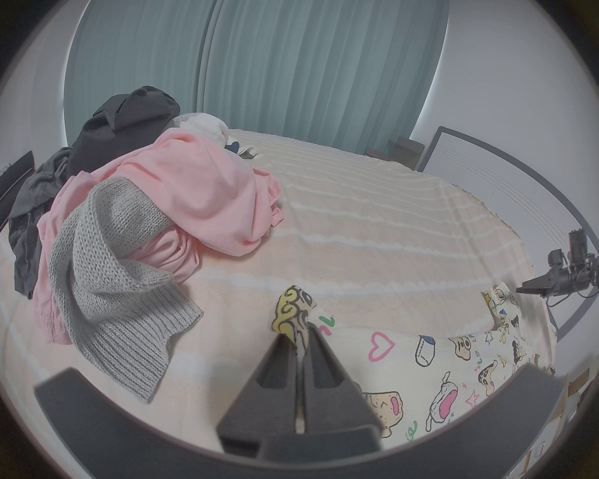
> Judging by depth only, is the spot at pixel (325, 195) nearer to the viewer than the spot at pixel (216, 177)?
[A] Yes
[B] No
[B]
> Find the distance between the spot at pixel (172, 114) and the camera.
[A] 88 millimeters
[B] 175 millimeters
[B]
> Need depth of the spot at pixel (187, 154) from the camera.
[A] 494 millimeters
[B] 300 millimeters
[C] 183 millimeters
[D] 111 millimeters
[D]
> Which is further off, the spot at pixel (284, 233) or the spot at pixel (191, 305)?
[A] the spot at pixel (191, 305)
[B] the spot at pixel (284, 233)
[B]
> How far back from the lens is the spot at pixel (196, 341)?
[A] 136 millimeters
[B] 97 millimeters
[B]
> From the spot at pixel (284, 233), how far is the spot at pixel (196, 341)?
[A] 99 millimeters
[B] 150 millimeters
[B]
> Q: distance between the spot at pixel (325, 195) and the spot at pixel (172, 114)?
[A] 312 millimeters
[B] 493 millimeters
[A]
